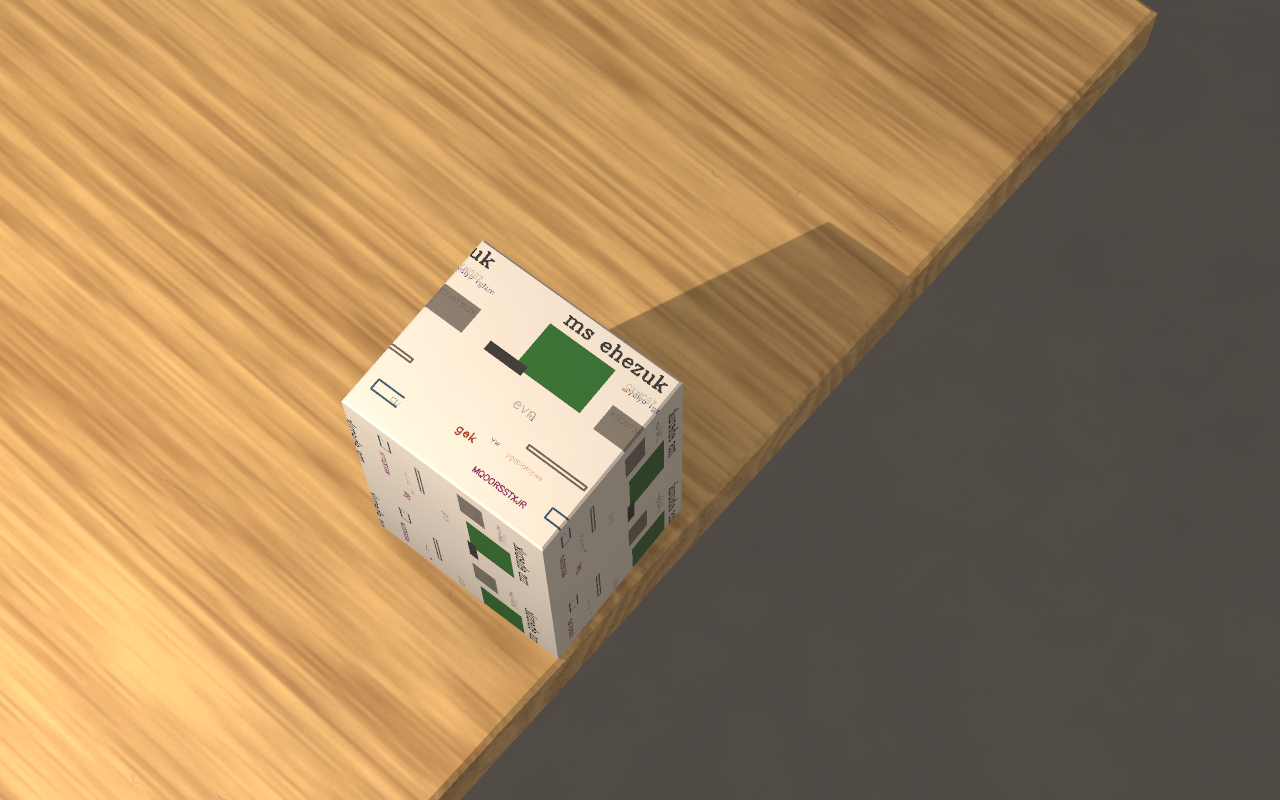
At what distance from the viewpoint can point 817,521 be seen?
1663mm

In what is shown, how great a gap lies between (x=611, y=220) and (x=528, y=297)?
0.469 feet

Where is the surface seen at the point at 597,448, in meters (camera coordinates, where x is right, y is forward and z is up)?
(-0.013, 0.772, -0.014)

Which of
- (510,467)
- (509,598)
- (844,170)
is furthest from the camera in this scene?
(844,170)

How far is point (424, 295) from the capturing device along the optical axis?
91.8 cm

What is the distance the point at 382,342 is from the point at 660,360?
0.097 m

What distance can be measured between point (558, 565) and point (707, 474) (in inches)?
4.59

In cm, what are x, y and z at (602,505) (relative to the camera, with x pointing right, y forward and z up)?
(-1.1, 78.9, -3.2)

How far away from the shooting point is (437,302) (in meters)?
0.790

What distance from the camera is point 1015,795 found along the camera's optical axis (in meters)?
1.598

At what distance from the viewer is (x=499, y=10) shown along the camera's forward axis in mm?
959

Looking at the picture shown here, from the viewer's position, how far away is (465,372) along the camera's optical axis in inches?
30.77

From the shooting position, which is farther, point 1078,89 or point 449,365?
point 1078,89

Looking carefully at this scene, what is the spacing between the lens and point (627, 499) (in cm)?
81.2

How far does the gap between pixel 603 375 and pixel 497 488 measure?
0.155 feet

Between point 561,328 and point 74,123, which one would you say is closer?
point 561,328

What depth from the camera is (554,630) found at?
837 millimetres
